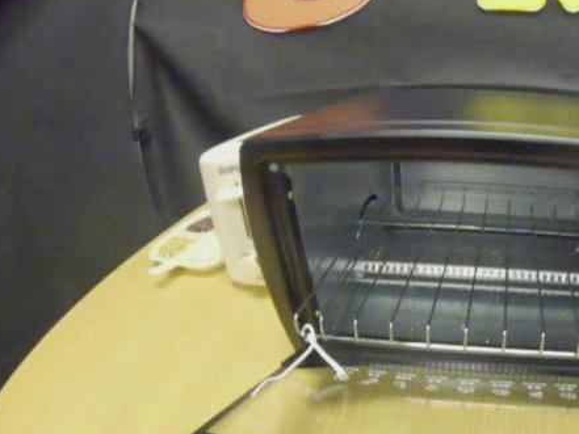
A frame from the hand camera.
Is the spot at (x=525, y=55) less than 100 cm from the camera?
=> yes
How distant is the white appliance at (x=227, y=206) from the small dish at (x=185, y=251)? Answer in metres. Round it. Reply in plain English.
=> Between the small dish at (x=185, y=251) and the white appliance at (x=227, y=206), the distance is 0.16 m.
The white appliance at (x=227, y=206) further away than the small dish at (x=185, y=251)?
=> no
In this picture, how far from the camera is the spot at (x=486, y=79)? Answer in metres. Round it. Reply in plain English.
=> The spot at (x=486, y=79) appears at a camera distance of 0.60 m.
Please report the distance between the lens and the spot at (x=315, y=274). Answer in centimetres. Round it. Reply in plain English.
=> Along the camera's viewing axis, the spot at (x=315, y=274) is 29 cm out.
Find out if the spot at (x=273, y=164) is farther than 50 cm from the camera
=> no
